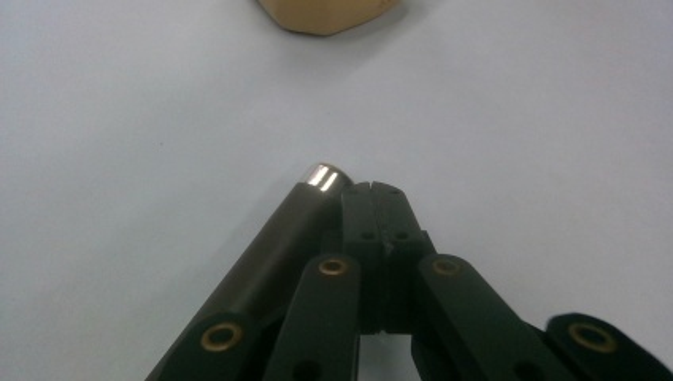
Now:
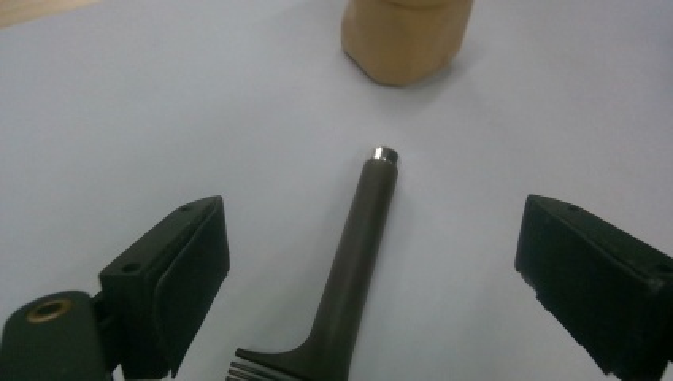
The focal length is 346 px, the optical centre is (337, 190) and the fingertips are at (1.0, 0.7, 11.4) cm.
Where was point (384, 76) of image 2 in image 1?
[299, 24]
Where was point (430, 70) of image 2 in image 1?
[372, 13]
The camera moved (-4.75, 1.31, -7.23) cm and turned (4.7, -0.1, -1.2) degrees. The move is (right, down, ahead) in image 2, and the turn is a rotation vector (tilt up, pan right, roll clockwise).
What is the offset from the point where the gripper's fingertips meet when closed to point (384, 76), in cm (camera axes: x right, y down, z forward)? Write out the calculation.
In image 1: (299, 24)
Lens distortion: small
Corrected for the turn = (299, 24) rotated by (-4.7, 0.1, 1.2) degrees = (304, 57)
Disparity in x = 304 - 384 = -80 px
Pixels from centre = 304 - 337 = -33 px
Depth = (focal length * move right - pixels from centre * move ahead) / disparity = (346 * (-4.75) - (-33) * (-7.23)) / (-80) = (-1643.5 - 238.59) / (-80) = -1882.09 / (-80) = 23.5 cm
Right of the camera = (x - centre x) * depth / focal length = (384 - 337) * 23.5 / 346 = 3.2 cm
Down from the camera = (y - centre y) * depth / focal length = (76 - 190) * 23.5 / 346 = -7.7 cm
From the fingertips = (right, down, depth) - fingertips = (3.2, -7.7, 23.5) - (1.0, 0.7, 11.4) = (2.2, -8.4, 12.1) cm
Would closing now pinch that exact spot? no
